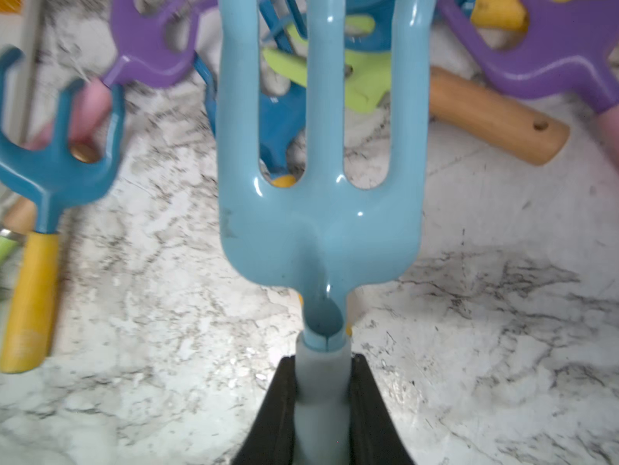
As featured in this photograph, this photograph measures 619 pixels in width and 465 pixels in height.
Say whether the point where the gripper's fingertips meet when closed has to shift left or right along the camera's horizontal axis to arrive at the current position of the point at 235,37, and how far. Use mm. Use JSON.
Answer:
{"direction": "left", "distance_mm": 26}

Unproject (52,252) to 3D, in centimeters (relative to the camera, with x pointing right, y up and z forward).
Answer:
(-19.2, -1.4, 20.3)

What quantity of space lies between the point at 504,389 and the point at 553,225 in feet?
0.315

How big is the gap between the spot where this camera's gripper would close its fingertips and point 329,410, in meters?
0.023

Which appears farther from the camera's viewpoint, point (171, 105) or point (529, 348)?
point (171, 105)

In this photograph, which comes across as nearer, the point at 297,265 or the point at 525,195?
the point at 297,265

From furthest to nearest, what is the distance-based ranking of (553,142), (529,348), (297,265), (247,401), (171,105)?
1. (171,105)
2. (247,401)
3. (529,348)
4. (553,142)
5. (297,265)

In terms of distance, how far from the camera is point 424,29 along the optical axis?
77mm

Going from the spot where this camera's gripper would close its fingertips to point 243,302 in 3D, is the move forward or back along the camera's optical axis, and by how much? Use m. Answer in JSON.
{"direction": "forward", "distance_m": 0.094}

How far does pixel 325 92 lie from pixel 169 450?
0.244 metres

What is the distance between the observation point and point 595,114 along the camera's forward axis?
137 millimetres

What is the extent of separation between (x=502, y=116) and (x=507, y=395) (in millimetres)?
151

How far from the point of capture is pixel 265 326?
0.186m

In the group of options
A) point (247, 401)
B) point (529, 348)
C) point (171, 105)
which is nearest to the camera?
point (529, 348)

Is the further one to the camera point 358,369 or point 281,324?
point 281,324

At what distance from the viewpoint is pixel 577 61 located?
12.8 cm

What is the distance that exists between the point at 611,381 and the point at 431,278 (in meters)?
0.107

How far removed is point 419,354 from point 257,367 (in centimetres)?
10.9

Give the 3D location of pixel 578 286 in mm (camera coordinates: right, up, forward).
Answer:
(158, -29, 146)

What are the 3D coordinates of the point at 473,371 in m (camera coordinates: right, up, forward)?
(0.100, -0.079, 0.156)

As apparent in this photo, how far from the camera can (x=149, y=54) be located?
197 millimetres

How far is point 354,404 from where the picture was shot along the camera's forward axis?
2.95 inches

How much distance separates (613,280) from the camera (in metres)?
0.142

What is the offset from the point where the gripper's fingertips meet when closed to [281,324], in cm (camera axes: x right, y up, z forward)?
(-2.4, -1.1, 8.7)

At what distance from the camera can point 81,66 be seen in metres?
0.236

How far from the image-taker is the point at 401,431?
0.163m

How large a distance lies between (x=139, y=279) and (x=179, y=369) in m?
0.071
